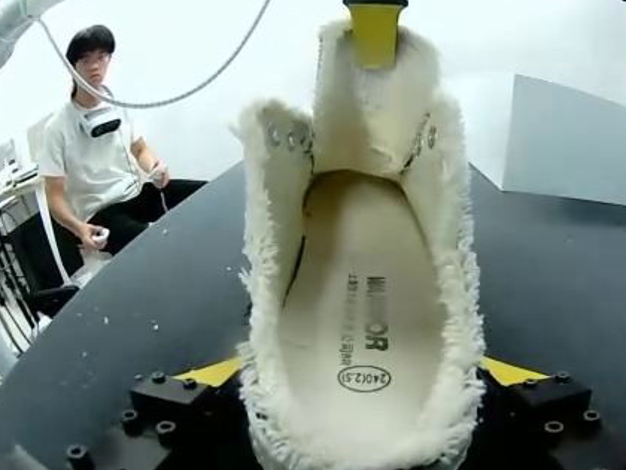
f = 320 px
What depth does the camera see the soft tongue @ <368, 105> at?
5.7 inches.

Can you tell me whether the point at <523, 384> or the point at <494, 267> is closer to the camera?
The point at <523, 384>.

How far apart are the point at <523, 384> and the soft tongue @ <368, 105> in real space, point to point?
5.3 inches.

